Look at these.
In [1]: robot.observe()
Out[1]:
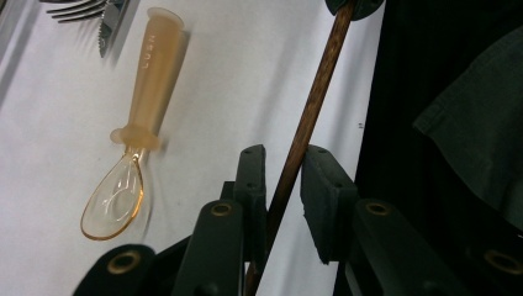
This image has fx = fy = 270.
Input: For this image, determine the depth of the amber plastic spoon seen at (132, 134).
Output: Around 145 millimetres.
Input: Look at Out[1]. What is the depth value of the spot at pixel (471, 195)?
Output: Around 183 millimetres.
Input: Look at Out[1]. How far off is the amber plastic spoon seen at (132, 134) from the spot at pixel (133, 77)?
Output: Around 42 millimetres.
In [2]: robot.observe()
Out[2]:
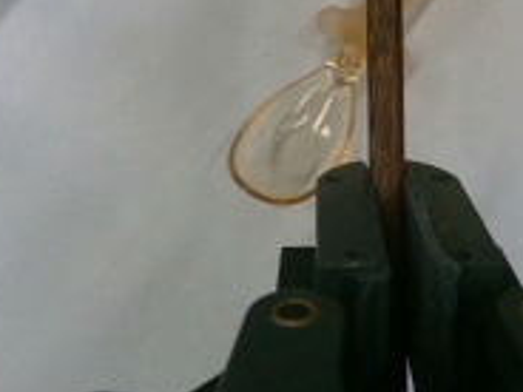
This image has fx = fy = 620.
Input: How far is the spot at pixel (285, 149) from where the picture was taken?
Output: Around 170 millimetres.
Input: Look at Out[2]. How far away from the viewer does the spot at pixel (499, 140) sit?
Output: Around 159 millimetres.
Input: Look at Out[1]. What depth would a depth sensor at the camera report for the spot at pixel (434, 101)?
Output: Around 191 millimetres.
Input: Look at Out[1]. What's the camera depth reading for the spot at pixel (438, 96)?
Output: Around 192 millimetres.
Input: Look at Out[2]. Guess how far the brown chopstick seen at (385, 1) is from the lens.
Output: Around 93 millimetres.
